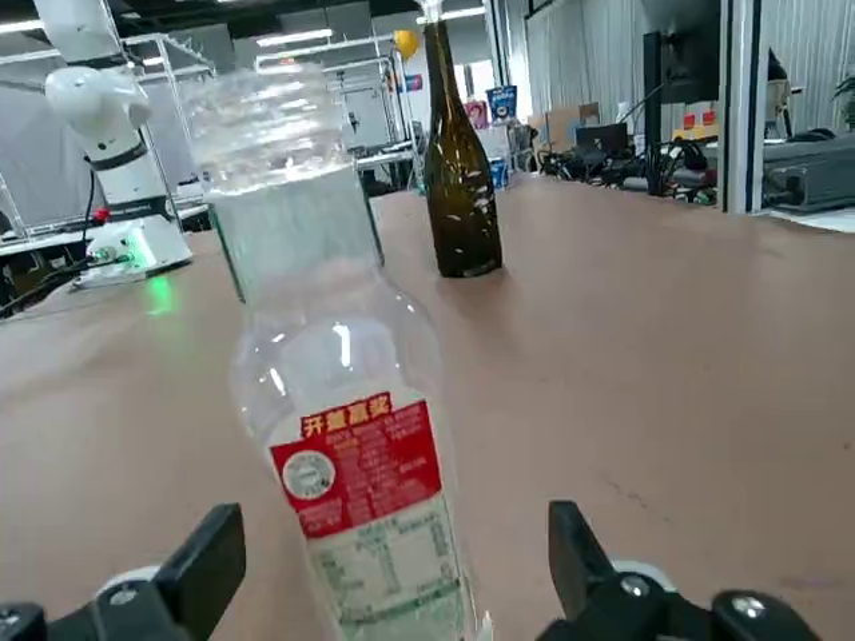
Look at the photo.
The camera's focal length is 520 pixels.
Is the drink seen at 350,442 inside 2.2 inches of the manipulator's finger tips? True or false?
True
